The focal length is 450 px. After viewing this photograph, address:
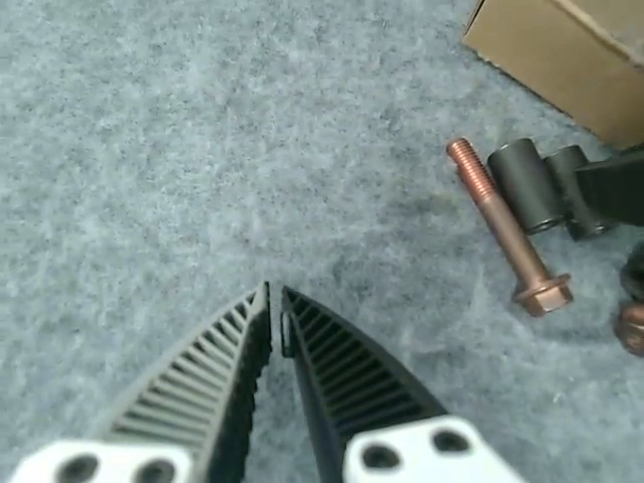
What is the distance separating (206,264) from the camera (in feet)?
0.544

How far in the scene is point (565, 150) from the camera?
18.3cm

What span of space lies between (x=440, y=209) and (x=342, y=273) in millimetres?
48

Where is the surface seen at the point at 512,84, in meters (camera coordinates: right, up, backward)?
(0.089, 0.074, -0.211)

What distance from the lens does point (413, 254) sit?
17.2 centimetres

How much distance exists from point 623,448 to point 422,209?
0.351 ft

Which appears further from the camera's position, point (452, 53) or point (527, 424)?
point (452, 53)

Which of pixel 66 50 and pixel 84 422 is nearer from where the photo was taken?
pixel 84 422

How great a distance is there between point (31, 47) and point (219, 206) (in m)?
0.118

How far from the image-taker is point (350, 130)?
0.191 m

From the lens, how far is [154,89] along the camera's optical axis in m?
0.192

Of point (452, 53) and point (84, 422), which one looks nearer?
point (84, 422)

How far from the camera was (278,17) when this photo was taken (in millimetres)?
220

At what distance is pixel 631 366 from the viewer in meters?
0.164

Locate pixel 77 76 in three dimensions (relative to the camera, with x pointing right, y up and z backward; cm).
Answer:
(-10.3, 7.0, -19.3)

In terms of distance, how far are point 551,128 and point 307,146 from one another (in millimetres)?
110

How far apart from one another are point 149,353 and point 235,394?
75 millimetres

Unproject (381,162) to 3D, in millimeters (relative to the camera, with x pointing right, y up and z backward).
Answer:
(25, 33, -185)

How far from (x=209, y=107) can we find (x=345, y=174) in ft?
0.210

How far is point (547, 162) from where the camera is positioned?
0.596ft

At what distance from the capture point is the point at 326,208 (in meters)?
0.177
